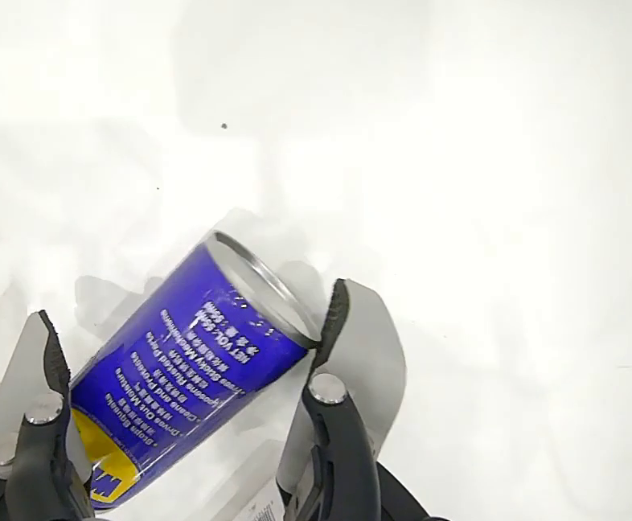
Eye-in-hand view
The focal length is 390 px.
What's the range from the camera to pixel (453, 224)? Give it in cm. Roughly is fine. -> 14
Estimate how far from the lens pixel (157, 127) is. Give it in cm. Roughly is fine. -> 11
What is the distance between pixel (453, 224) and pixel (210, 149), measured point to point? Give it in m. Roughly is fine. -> 0.08
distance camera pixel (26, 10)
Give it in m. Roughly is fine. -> 0.10
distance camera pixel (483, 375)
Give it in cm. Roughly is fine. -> 15
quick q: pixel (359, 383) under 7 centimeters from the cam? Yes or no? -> no
